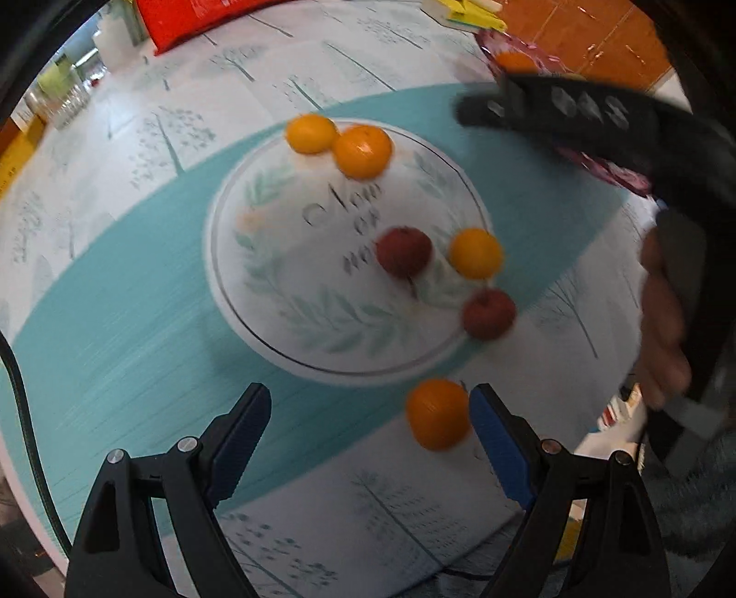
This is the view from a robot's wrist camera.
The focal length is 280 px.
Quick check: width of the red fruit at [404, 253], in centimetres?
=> That'd be about 3.0 centimetres.
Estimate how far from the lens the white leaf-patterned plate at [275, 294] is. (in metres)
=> 0.162 metres from the camera.
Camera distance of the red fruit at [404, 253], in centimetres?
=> The red fruit at [404, 253] sits about 15.0 centimetres away.
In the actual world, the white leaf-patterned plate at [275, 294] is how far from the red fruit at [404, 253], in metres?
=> It comes to 0.078 metres.
